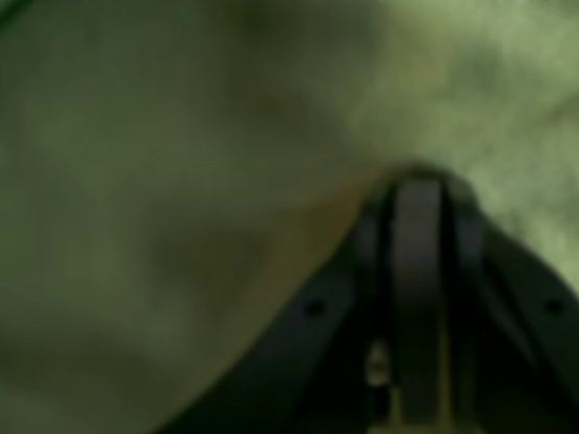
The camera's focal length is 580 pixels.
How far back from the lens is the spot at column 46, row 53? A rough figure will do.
15 cm or so.
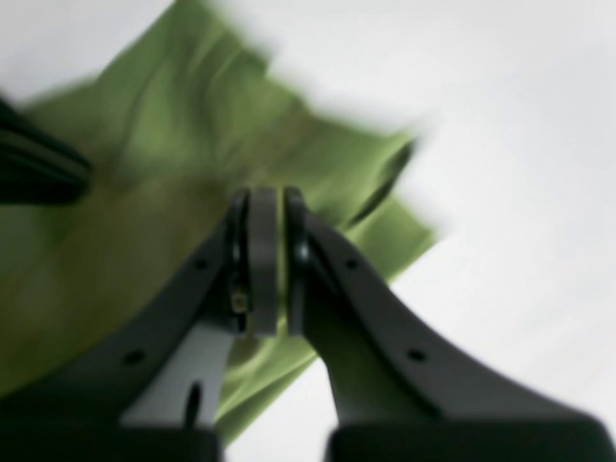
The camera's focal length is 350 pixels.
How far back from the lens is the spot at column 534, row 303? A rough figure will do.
20 cm or so.
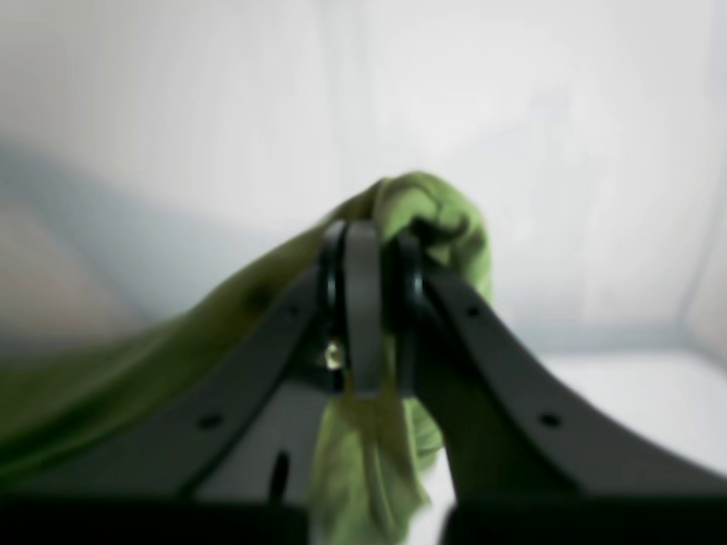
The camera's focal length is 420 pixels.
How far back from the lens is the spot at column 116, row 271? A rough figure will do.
64 cm or so.
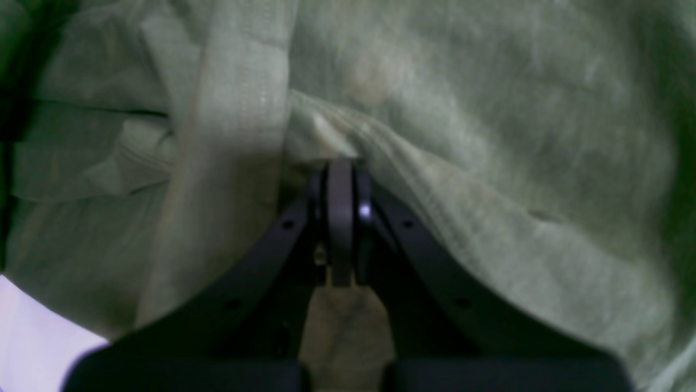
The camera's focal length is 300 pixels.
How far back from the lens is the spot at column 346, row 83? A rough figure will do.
13 cm or so.
